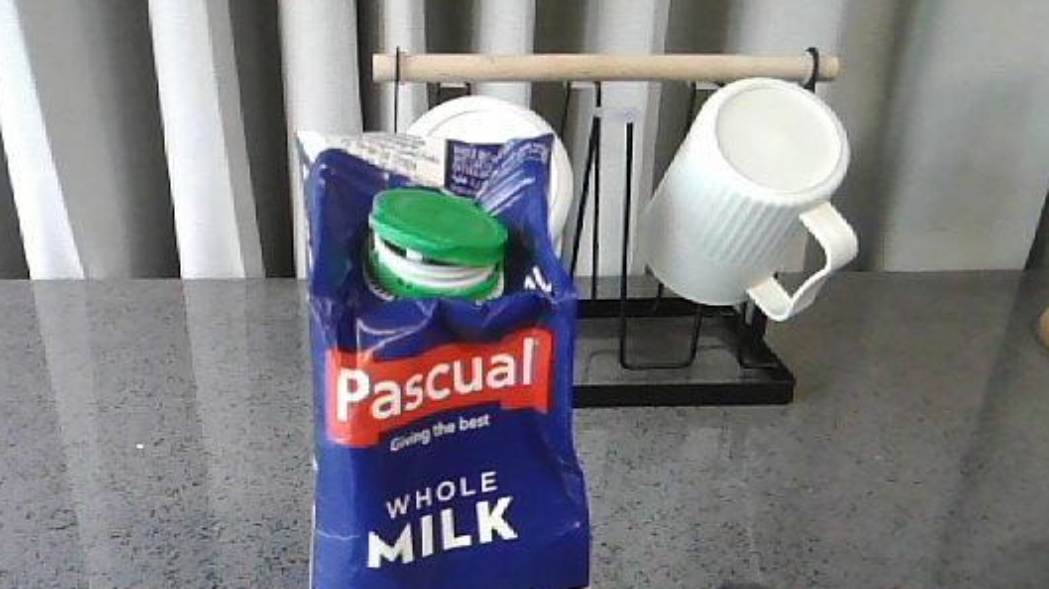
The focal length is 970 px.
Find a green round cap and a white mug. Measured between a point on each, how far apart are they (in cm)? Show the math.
Green round cap: at (437, 225), depth ≈ 20.7 cm
White mug: at (758, 165), depth ≈ 47.0 cm
Gap across the image ≈ 16.7 cm
Depth gap = 47.0 - 20.7 = 26.3 cm
Distance = sqrt(gap across the image^2 + depth gap^2) = sqrt(16.7^2 + 26.3^2) = 31.2 cm
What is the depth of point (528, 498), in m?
0.226
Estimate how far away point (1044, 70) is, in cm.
66.1
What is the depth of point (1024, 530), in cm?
44.8
